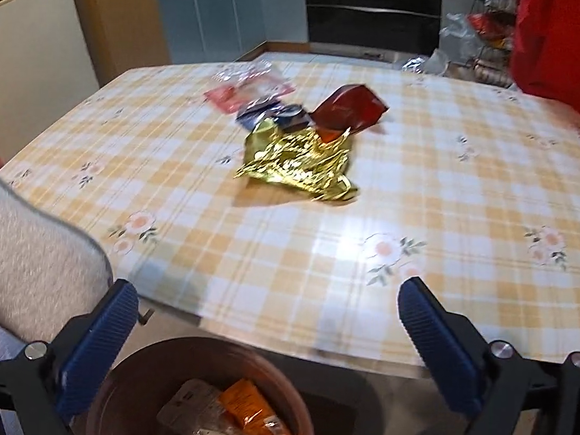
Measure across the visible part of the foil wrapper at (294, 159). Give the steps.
True span ≈ 12.2 cm
Edges: (244, 151), (346, 168)
Span in the image = √((346 − 244)² + (168 − 151)²) = 103 px
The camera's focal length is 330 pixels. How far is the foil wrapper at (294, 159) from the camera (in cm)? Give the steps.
Distance from the camera = focal length × true span / span in the image = 330 × 12.2 / 103 = 39.1 cm
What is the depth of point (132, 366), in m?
0.333
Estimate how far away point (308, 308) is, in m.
0.259
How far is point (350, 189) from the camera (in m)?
0.350
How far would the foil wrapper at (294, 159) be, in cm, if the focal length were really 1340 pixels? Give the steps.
Distance from the camera = focal length × true span / span in the image = 1340 × 12.2 / 103 = 158.7 cm
